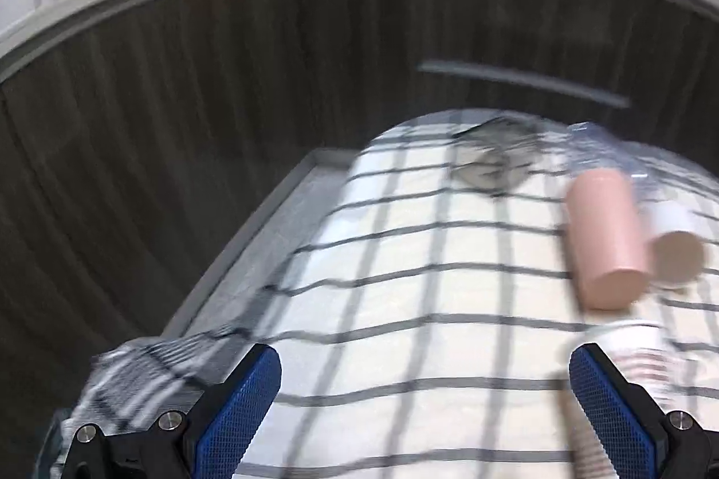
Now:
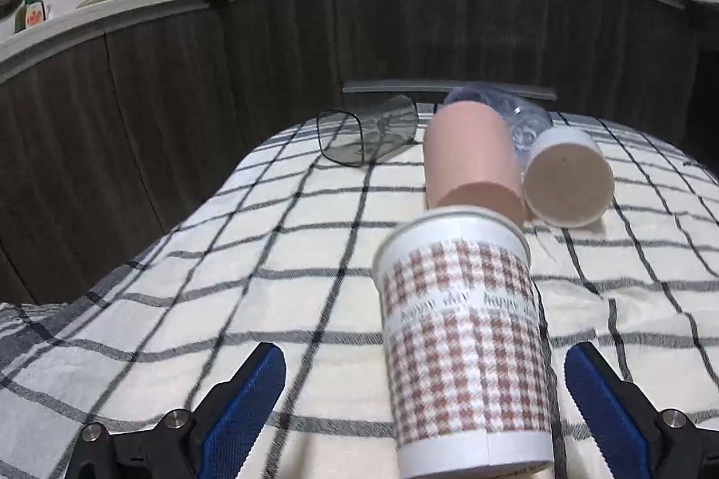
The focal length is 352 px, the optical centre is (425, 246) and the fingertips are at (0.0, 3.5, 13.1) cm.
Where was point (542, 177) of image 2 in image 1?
[657, 251]
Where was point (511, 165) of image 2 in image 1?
[642, 245]
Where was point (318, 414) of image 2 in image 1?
[513, 448]
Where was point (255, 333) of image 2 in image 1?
[441, 379]
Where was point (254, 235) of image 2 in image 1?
[408, 268]
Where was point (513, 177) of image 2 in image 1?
[642, 256]
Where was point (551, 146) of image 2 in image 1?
[669, 232]
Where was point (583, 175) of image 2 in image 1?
[687, 255]
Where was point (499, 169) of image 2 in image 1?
[638, 254]
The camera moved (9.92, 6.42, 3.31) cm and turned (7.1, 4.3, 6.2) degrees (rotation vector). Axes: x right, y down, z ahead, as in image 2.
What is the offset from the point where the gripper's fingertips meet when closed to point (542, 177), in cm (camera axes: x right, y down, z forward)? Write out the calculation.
In image 1: (657, 251)
Lens distortion: noticeable, but triangulation still works here
Without the rotation = (657, 251) rotated by (-7.1, -4.3, -6.2) degrees = (623, 271)
Shift in y = 271 - 177 = 94 px
Pixels from centre = 271 - 246 = 25 px
Depth = (focal length * move down - pixels from centre * move ahead) / shift = (352 * 6.42 - 25 * 3.31) / 94 = (2259.84 - 82.75) / 94 = 2177.09 / 94 = 23.2 cm
Right of the camera ~ 8.2 cm
Down from the camera ~ -4.8 cm
Offset = (right, down, depth) - fingertips = (8.2, -4.8, 23.2) - (0.0, 3.5, 13.1) = (8.2, -8.3, 10.1) cm
Would the fingertips close on that exact spot? no
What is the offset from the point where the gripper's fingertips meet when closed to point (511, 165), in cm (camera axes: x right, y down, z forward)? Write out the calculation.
In image 1: (642, 245)
Lens distortion: noticeable, but triangulation still works here
Without the rotation = (642, 245) rotated by (-7.1, -4.3, -6.2) degrees = (609, 267)
Shift in y = 267 - 165 = 102 px
Pixels from centre = 267 - 246 = 21 px
Depth = (focal length * move down - pixels from centre * move ahead) / shift = (352 * 6.42 - 21 * 3.31) / 102 = (2259.84 - 69.51) / 102 = 2190.33 / 102 = 21.5 cm
Right of the camera ~ 5.5 cm
Down from the camera ~ -5.1 cm
Offset = (right, down, depth) - fingertips = (5.5, -5.1, 21.5) - (0.0, 3.5, 13.1) = (5.5, -8.6, 8.4) cm
Would the fingertips close on that exact spot? no
